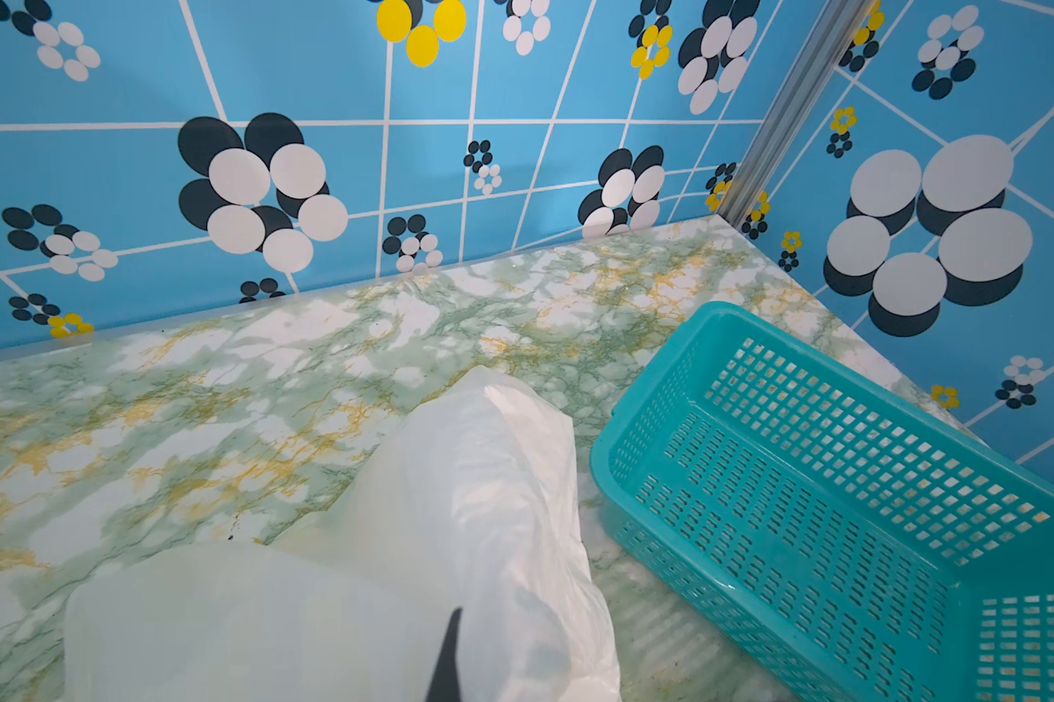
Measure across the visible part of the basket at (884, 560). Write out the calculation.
Actual span ≈ 24.6 cm
Edge pixels: (799, 696), (951, 429)
Apparent span = sqrt((951 - 799)^2 + (696 - 429)^2) = 307 px
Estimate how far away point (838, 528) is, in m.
0.426
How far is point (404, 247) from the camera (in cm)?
58.9
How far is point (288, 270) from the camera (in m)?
0.545
